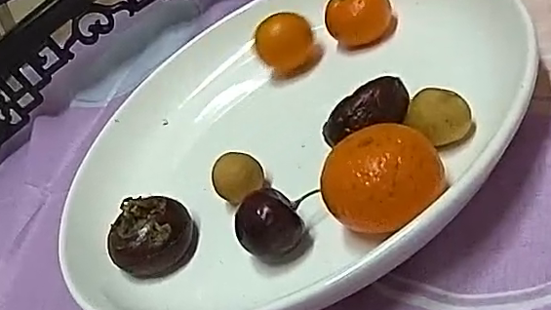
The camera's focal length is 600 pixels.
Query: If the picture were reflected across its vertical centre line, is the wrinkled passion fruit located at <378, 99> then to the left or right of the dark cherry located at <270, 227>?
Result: left
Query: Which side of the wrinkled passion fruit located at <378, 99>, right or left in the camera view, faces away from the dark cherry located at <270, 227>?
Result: right
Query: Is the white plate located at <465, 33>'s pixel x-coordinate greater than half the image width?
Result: yes
